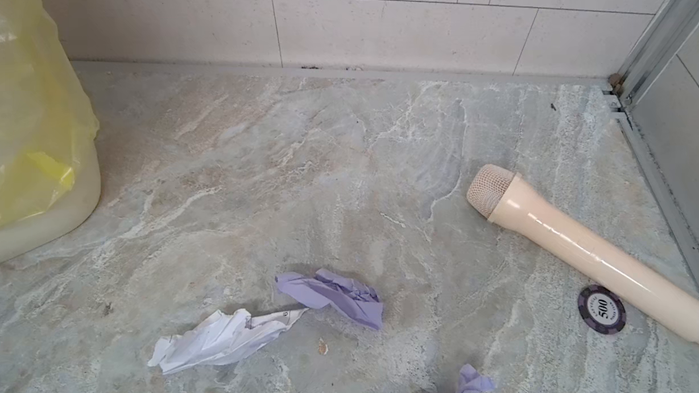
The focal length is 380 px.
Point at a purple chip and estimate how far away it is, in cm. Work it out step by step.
Location: (602, 309)
Opposite edges: (586, 325), (616, 295)
Apparent size = √((616 − 586)² + (325 − 295)²) = 42 px
Actual size ≈ 3.9 cm
Distance = focal length × actual size / apparent size = 380 × 3.9 / 42 = 35.3 cm
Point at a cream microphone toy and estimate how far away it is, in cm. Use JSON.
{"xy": [602, 261], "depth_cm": 32.4}
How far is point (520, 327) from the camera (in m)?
0.321
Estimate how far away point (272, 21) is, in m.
0.456
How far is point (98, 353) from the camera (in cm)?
29.2
